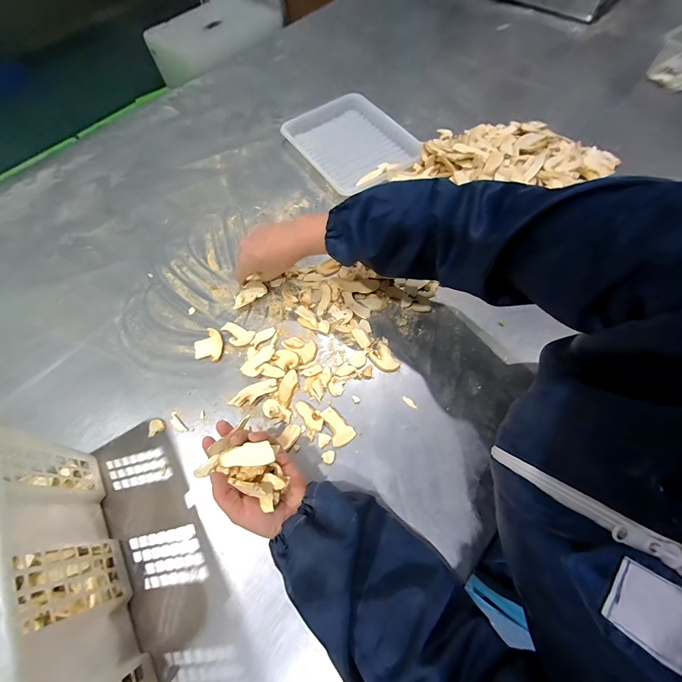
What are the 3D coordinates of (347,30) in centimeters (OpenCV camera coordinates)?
(2.0, -89.2, 88.8)

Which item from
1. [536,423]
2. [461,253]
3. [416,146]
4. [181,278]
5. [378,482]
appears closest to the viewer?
[536,423]

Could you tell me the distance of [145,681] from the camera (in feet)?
0.959

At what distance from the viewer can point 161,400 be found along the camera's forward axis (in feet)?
1.413

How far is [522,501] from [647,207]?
22.4 centimetres

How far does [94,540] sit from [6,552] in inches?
4.44

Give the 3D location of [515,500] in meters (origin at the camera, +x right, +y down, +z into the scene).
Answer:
(0.142, 0.130, 0.252)

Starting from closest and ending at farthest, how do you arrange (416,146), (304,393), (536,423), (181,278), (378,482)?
(536,423)
(378,482)
(304,393)
(181,278)
(416,146)

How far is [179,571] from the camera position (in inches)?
13.53

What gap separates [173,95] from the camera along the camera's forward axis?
2.580 ft

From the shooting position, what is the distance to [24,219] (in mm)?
601

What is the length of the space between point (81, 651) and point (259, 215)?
0.589 metres

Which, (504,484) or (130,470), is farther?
(130,470)

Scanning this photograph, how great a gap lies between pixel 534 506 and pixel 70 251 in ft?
2.540

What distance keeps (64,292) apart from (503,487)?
2.254 feet

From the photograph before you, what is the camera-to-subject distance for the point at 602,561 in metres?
0.142

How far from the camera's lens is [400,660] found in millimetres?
261

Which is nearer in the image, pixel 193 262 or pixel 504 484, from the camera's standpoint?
pixel 504 484

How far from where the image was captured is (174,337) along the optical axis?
0.471m

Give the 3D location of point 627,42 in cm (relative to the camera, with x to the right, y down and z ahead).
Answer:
(74.3, -77.5, 80.4)

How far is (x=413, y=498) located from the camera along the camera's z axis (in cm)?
36.9

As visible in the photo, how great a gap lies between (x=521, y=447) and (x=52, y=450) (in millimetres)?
480
